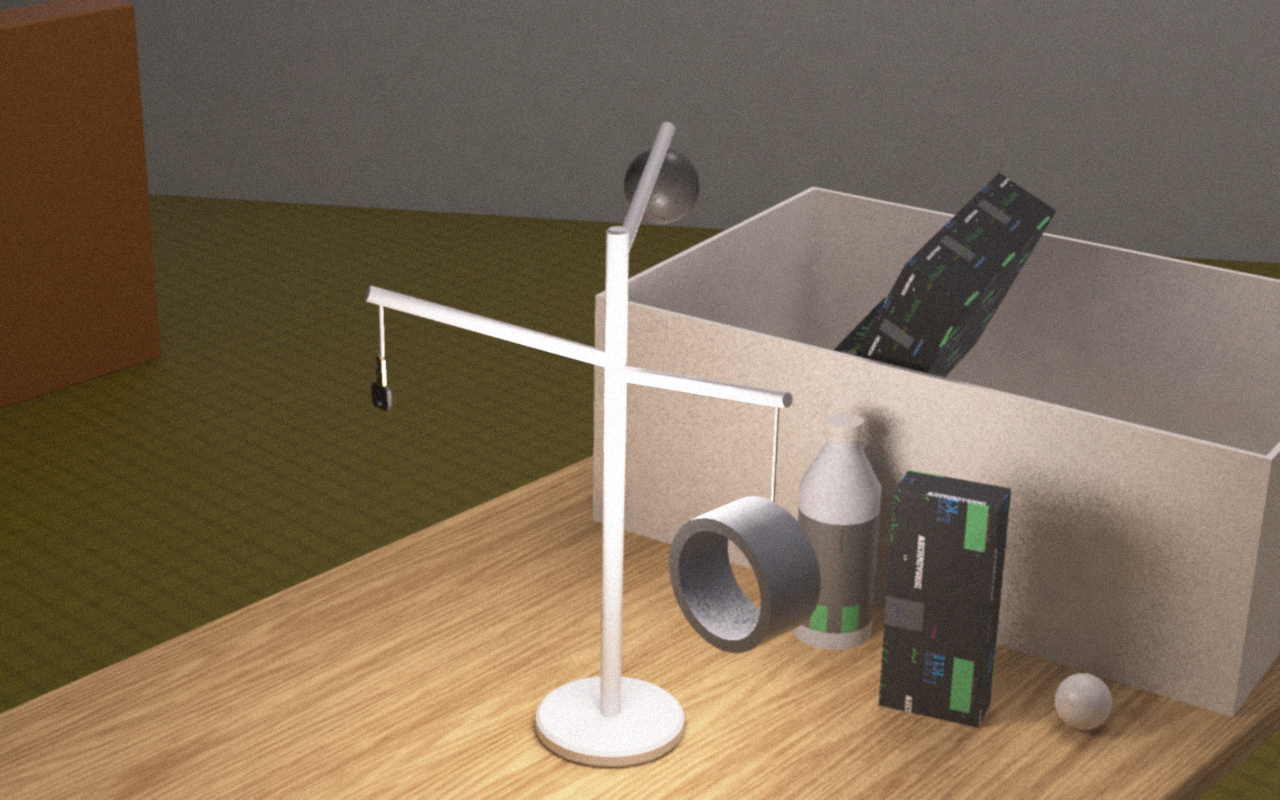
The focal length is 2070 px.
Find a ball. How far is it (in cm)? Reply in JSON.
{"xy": [1083, 701], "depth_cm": 156.5}
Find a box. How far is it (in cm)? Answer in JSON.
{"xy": [943, 596], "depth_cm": 155.8}
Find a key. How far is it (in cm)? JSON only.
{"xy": [380, 387], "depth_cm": 142.1}
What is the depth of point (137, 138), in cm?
371.3
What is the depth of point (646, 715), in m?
1.570
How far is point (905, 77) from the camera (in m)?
4.477
